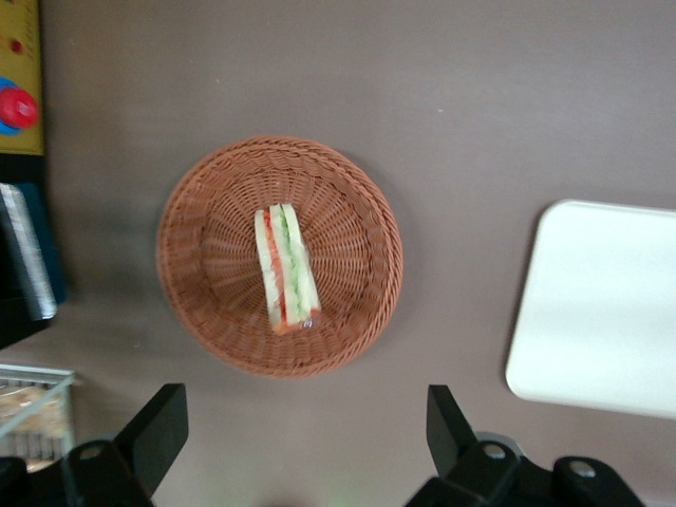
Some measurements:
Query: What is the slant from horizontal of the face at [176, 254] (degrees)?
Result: 58
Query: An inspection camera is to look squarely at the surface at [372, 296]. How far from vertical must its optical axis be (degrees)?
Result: 58
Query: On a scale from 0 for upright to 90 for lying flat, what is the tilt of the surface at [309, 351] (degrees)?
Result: 39
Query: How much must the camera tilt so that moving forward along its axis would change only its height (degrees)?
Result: 14
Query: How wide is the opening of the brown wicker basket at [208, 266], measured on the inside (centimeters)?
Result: 27.2
